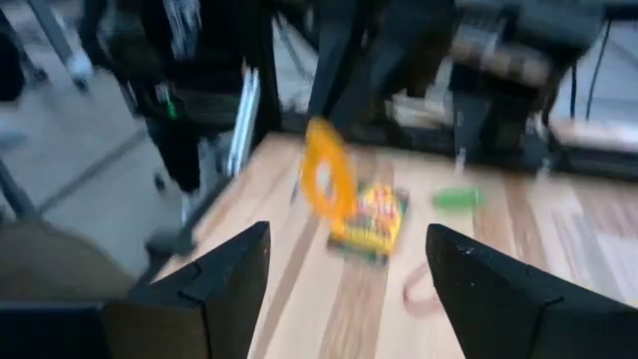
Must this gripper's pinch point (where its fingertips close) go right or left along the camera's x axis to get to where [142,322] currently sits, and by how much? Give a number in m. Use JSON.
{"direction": "left", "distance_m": 0.034}

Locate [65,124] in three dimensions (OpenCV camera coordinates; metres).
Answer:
(-1.824, -0.407, 2.297)

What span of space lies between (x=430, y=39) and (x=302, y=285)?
10.10 inches

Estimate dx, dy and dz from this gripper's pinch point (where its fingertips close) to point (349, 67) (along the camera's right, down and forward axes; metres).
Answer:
(0.005, -0.076, 0.055)

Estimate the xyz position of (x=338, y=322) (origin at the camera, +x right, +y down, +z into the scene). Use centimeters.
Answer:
(1.8, 13.0, 29.7)

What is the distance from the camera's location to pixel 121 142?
208.7cm

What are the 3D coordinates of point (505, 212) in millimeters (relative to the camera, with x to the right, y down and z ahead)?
(230, 40, 396)

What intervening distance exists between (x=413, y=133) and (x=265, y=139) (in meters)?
0.24

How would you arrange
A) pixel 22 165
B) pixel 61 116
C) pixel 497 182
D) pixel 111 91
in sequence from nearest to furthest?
pixel 497 182 < pixel 22 165 < pixel 61 116 < pixel 111 91

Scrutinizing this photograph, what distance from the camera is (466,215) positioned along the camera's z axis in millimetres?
395

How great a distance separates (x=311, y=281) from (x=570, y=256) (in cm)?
28.0

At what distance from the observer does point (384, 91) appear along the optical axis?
16.8cm

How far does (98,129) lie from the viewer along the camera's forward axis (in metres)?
2.23

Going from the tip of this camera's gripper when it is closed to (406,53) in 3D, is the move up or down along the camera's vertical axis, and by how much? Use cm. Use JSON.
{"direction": "up", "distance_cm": 7.9}

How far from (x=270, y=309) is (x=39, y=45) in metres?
3.59

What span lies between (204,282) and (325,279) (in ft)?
0.92

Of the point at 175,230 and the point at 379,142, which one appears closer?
the point at 175,230

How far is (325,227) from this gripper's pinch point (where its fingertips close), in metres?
0.28

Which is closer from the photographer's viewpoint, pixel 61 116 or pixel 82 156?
pixel 82 156

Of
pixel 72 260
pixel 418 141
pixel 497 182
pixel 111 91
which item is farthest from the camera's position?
pixel 111 91

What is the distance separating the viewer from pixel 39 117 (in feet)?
7.84

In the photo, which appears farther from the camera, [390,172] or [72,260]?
[72,260]

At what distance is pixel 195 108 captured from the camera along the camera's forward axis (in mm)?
596

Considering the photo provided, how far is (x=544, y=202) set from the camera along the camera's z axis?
1.337ft

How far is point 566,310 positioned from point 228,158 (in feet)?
1.55

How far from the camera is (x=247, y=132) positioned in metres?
0.48

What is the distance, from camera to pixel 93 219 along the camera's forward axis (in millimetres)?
1553
